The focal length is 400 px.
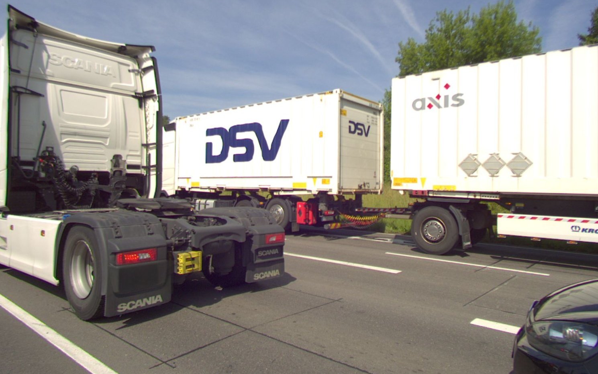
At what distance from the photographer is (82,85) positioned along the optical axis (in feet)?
22.9

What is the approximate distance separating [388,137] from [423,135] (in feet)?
7.48

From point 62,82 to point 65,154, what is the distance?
3.97 ft

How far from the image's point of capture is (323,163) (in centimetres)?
1074

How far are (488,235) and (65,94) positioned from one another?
330 inches

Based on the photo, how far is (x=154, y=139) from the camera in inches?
304

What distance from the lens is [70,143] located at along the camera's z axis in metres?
6.74

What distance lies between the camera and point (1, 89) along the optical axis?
5970 millimetres

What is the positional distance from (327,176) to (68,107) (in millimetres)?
6227

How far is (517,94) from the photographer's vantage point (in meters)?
7.82

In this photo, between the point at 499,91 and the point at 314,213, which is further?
the point at 314,213

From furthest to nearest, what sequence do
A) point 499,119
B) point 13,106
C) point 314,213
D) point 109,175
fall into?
point 314,213
point 499,119
point 109,175
point 13,106

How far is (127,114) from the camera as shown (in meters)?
7.56

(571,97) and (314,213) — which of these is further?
(314,213)

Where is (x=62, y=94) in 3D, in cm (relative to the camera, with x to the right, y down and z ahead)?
(-401, -153, 667)

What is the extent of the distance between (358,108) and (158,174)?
514 centimetres

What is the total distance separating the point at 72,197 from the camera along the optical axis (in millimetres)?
7248

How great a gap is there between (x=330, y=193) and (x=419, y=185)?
2528 mm

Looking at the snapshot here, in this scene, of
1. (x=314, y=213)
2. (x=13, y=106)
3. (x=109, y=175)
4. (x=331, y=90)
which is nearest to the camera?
(x=13, y=106)

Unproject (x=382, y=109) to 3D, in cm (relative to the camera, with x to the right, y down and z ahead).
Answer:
(230, -207, 1103)

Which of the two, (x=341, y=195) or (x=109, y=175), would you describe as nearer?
(x=109, y=175)

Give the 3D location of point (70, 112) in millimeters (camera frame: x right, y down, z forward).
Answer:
(-3907, -1243, 6726)

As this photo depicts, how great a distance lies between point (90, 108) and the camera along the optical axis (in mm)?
6997
